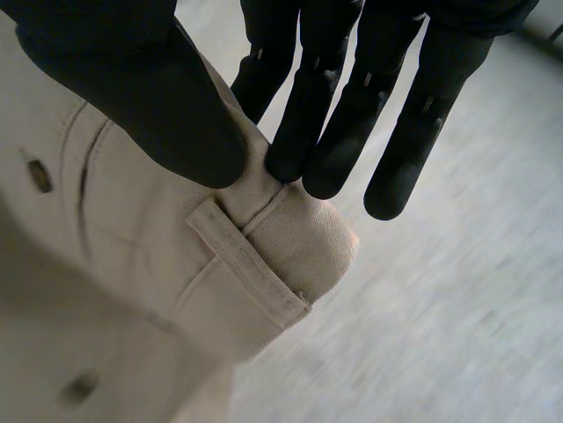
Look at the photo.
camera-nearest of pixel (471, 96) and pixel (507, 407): pixel (507, 407)
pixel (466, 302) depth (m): 0.595
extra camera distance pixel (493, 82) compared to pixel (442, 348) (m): 0.424
